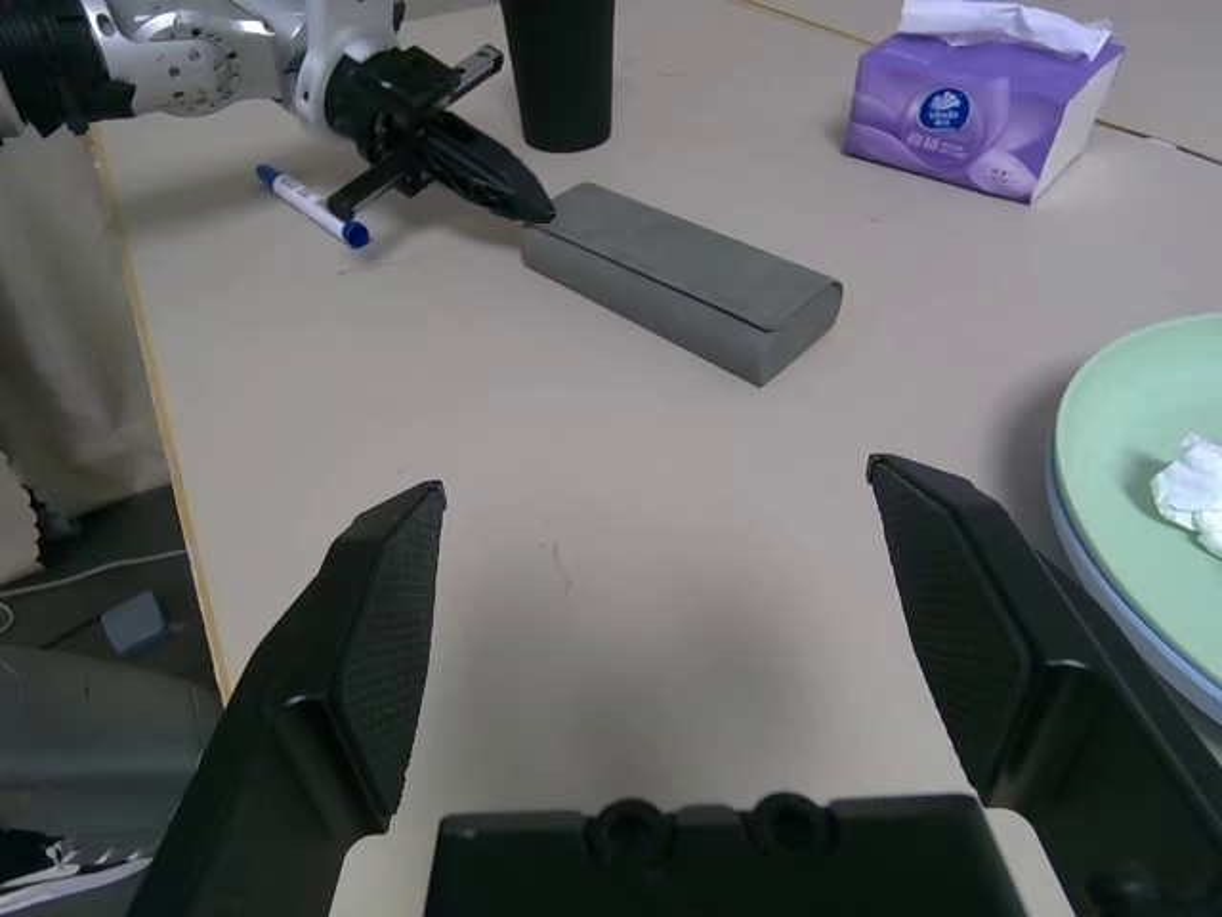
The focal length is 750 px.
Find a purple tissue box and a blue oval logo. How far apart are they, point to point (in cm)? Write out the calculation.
Purple tissue box: pixel (990, 115), depth ≈ 40.8 cm
Blue oval logo: pixel (948, 106), depth ≈ 42.0 cm
Offset in the image plane ≈ 2.1 cm
Depth offset = 42.0 − 40.8 = 1.2 cm
Straight-line distance = √(offset in the image plane² + depth offset²) = √(2.1² + 1.2²) = 2.4 cm
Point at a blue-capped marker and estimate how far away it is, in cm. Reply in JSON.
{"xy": [287, 186], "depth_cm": 45.7}
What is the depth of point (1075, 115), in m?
0.407
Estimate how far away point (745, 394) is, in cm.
32.0
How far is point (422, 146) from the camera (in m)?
0.374
